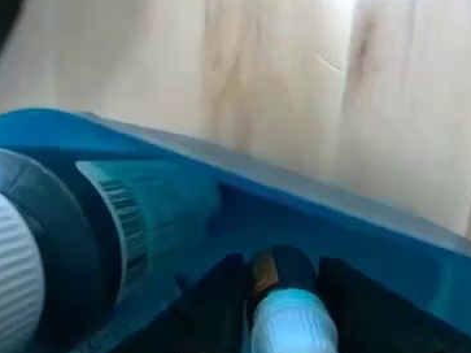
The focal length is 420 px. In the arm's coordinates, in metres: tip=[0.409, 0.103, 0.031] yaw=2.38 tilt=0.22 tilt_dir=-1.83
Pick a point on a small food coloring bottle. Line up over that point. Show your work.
Small food coloring bottle: pixel (288, 338)
Going straight down, the gripper lands at: (288, 278)
Error right in the image ≈ 0.001 m
Error up in the image ≈ 0.002 m
Image right, in the arm's axes = (cos(yaw), sin(yaw)) = (cos(2.38), sin(2.38)) = (-0.724, 0.690)
Image up, in the arm's axes = (-sin(yaw), cos(yaw)) = (-0.690, -0.724)
Move = error right · image right + error up · image up = 0.001 · (-0.724, 0.690) + 0.002 · (-0.690, -0.724) = (-0.002, -0.001) m
Target = tip + move = (0.409, 0.103) + (-0.002, -0.001) = (0.407, 0.102) m
Length of the move = √((-0.002)² + (-0.001)²) = 0.002 m
Lined up to begin with (within 0.02 m)? 0.002 < 0.02, so yes
